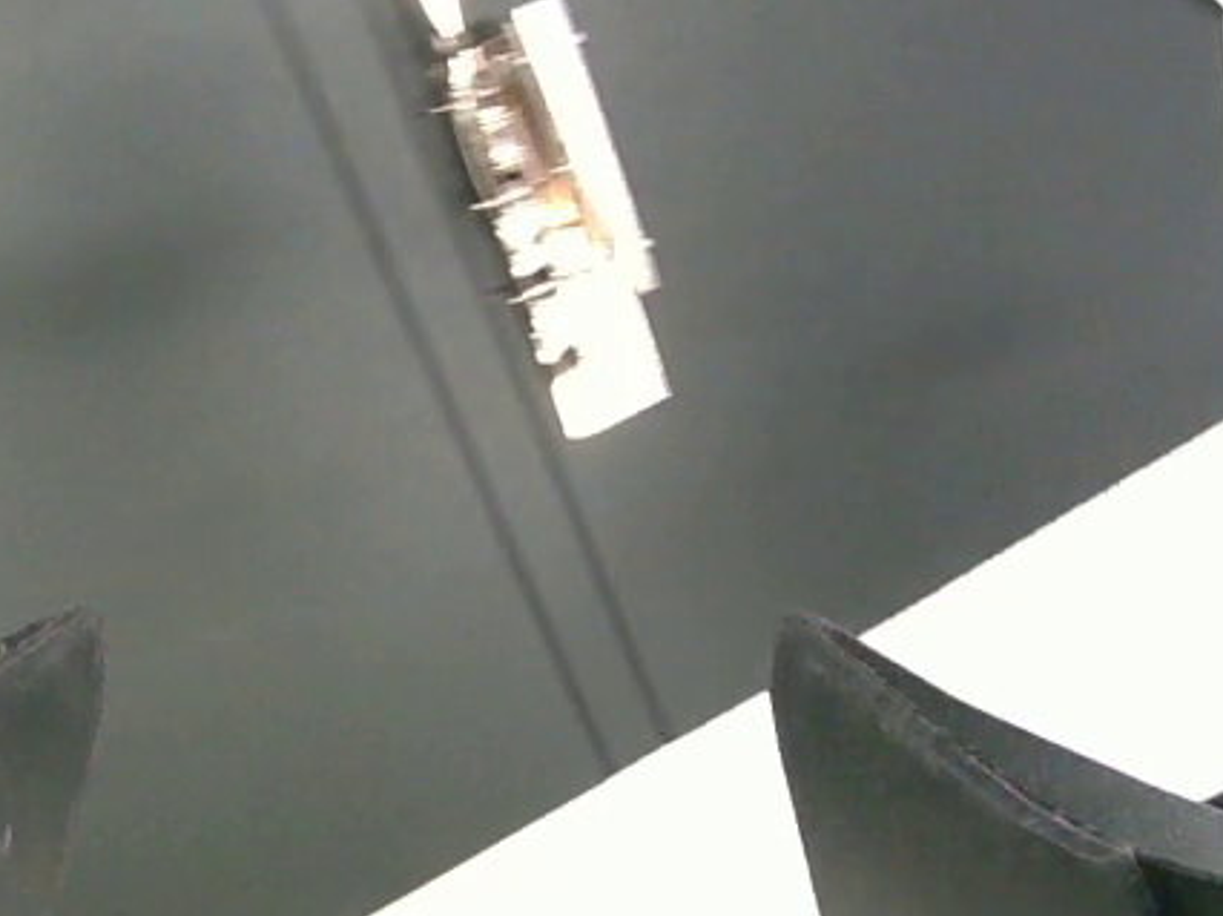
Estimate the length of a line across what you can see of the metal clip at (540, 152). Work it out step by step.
Physical span: about 3.6 cm
Endpoints: (472, 175), (608, 130)
Apparent span = sqrt((608 - 472)^2 + (175 - 130)^2) = 143 px
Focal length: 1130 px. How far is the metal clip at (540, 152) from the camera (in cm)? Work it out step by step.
Distance from the camera = focal length * physical span / apparent span = 1130 * 3.6 / 143 = 28.4 cm
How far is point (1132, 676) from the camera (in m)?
0.401
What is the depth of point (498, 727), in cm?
32.0
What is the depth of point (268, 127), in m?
0.251
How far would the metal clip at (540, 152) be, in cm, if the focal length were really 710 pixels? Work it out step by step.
Distance from the camera = focal length * physical span / apparent span = 710 * 3.6 / 143 = 17.9 cm
